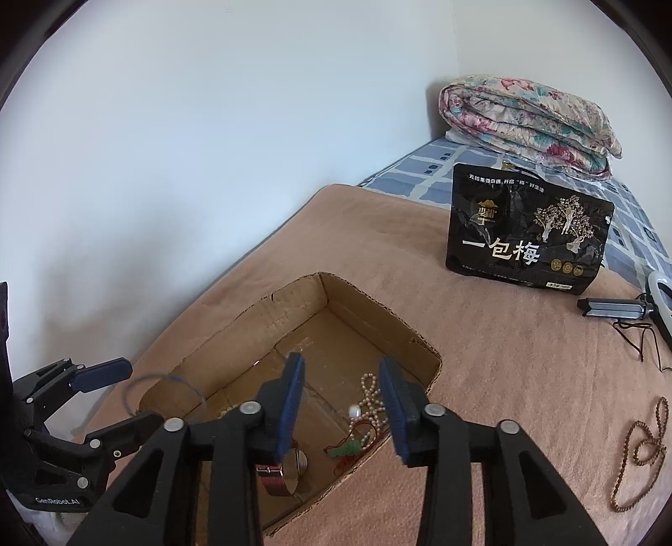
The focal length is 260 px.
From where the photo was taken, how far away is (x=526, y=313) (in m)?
0.26

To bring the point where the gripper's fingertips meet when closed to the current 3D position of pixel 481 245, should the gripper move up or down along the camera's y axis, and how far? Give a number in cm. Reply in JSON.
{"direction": "up", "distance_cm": 9.5}

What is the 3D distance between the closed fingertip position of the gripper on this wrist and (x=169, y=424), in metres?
0.09

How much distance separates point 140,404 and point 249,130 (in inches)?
16.13

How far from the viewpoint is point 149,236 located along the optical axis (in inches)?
11.26

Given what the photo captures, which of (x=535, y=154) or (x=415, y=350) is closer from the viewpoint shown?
(x=415, y=350)

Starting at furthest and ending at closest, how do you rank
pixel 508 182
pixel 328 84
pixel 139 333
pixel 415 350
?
pixel 328 84, pixel 139 333, pixel 508 182, pixel 415 350

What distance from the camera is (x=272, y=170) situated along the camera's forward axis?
41.4 centimetres

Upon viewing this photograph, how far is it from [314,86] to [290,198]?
242mm

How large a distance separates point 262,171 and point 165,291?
0.842 feet

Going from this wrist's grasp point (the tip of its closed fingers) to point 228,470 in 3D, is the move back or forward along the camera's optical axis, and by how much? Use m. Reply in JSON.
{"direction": "back", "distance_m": 0.080}

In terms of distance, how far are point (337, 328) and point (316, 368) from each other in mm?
54

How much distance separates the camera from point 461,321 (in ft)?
0.91

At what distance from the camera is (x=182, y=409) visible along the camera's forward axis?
227mm

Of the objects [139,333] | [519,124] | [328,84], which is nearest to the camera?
[139,333]

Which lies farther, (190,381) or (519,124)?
(519,124)

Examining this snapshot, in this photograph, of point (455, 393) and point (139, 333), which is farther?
point (139, 333)

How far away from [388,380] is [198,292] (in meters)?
0.39

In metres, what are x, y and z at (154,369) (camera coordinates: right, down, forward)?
(-0.259, 0.110, 0.285)

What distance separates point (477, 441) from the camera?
0.204ft

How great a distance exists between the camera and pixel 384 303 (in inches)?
12.41

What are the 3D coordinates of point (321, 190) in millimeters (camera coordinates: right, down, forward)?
(-36, -214, 517)

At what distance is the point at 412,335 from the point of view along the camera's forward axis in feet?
0.68

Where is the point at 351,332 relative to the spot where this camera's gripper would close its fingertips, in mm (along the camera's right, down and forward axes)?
(14, 8, 153)

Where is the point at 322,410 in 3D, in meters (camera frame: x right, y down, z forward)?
(-0.015, 0.113, 0.227)

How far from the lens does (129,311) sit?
292 mm

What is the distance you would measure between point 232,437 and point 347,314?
0.743ft
